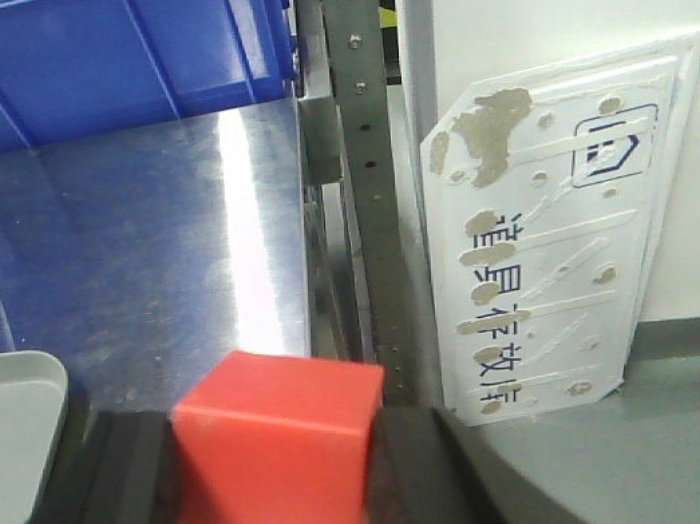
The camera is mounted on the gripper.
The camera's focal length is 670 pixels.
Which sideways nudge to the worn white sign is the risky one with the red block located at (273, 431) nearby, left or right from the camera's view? left
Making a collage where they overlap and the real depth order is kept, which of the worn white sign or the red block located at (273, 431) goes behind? the worn white sign
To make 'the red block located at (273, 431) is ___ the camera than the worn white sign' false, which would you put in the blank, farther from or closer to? farther from
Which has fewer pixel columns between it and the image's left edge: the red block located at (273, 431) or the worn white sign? the red block
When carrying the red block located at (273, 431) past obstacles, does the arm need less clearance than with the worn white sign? yes
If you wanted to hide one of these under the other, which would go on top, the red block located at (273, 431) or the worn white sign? the worn white sign
